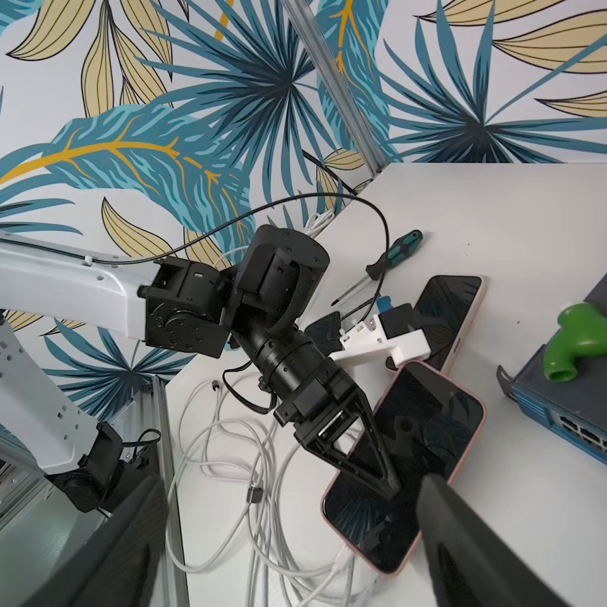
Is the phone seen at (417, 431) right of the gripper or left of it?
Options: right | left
right
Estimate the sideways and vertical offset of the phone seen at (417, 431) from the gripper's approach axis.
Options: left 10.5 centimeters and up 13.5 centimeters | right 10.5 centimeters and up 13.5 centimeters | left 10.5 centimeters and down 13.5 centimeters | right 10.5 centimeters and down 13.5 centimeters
right 10.5 centimeters and down 13.5 centimeters
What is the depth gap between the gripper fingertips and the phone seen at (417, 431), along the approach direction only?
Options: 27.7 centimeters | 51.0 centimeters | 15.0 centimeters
15.0 centimeters
